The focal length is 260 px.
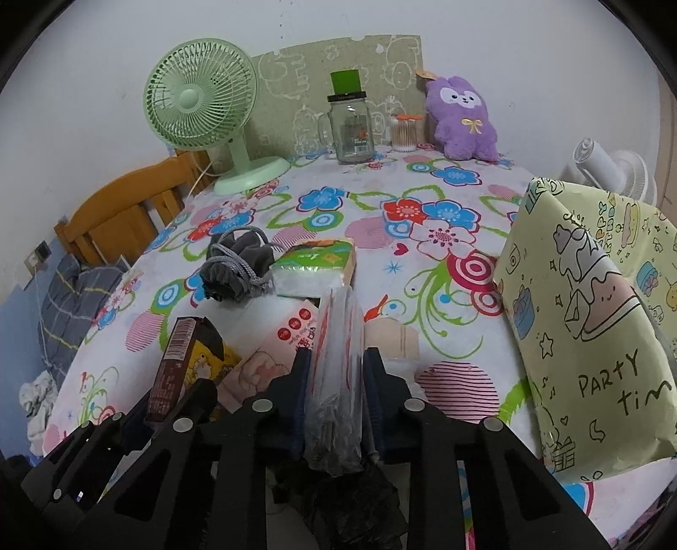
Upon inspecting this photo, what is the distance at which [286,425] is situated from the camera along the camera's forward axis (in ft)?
0.238

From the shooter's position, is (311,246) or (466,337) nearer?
(466,337)

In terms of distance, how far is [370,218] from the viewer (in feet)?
0.954

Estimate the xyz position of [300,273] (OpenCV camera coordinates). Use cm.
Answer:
(-2.4, -1.2, 17.5)

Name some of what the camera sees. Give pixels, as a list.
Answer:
- clear plastic packet (337, 372)
- yellow bag (593, 305)

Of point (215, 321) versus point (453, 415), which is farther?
point (215, 321)

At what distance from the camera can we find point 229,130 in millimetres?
360

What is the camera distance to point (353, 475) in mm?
94

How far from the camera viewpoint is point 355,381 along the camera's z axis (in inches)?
4.38

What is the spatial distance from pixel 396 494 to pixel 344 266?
0.462ft

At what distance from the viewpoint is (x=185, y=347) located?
0.414 feet

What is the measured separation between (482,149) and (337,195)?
1.030 feet

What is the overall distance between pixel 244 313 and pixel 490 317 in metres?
0.183

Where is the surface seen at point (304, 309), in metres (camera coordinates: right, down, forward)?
(-0.022, 0.013, 0.178)

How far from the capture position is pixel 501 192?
1.001 feet

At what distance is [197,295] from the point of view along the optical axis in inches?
9.67

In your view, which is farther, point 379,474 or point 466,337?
point 466,337

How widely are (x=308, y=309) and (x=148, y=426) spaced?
0.419 ft
